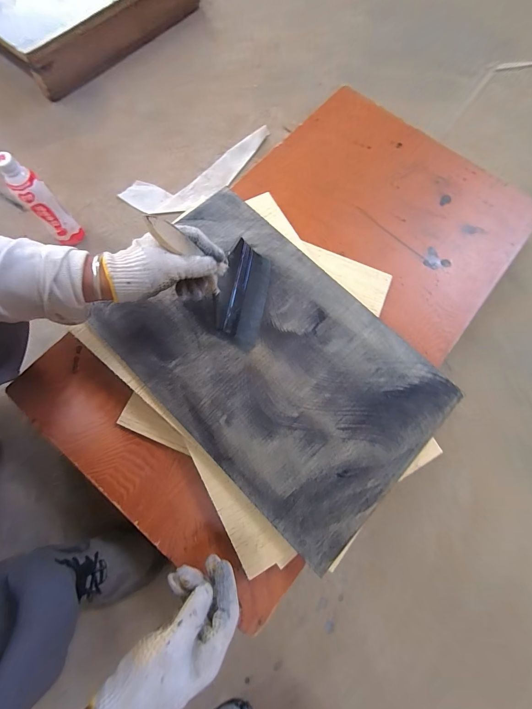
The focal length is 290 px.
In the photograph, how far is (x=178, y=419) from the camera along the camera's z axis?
0.45 meters

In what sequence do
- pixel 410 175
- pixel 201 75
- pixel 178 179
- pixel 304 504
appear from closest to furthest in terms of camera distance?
1. pixel 304 504
2. pixel 410 175
3. pixel 178 179
4. pixel 201 75

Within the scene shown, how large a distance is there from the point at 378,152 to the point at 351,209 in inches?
6.83

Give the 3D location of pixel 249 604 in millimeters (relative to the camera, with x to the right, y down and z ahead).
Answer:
(-23, 361, 418)

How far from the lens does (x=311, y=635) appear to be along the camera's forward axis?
1.635ft

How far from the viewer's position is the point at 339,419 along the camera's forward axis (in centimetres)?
45.7

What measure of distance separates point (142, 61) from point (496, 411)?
1343 millimetres

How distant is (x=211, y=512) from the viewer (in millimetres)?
448

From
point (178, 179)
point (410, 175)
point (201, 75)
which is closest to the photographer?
point (410, 175)

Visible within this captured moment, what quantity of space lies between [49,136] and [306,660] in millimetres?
1280

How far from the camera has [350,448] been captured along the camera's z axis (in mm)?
445

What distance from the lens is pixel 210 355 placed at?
18.72 inches

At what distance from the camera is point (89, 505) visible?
0.55m

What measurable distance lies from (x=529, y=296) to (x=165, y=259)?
80.1 centimetres

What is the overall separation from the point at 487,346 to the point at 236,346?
0.57 metres

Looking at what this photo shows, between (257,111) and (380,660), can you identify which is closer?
(380,660)

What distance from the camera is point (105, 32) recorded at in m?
0.77

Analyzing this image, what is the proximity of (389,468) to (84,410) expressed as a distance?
1.630 feet

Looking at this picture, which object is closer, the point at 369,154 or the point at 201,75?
the point at 369,154

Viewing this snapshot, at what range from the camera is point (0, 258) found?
0.31 m

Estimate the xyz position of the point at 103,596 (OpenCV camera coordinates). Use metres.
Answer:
(-0.262, 0.389, 0.467)

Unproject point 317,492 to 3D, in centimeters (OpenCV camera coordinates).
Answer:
(7.6, 20.3, 42.7)

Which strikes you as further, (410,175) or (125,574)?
(410,175)
